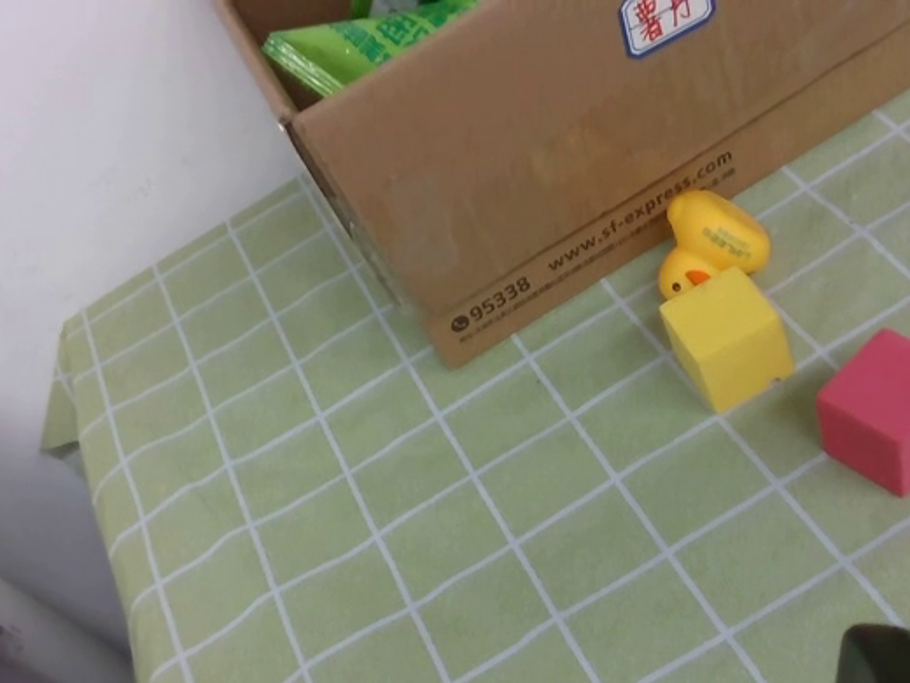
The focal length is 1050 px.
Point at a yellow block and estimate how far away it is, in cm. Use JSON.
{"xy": [727, 333], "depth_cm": 41.6}
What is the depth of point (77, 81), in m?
0.556
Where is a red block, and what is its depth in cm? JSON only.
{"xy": [895, 410], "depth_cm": 37.4}
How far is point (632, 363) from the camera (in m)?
0.471
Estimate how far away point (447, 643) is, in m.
0.422
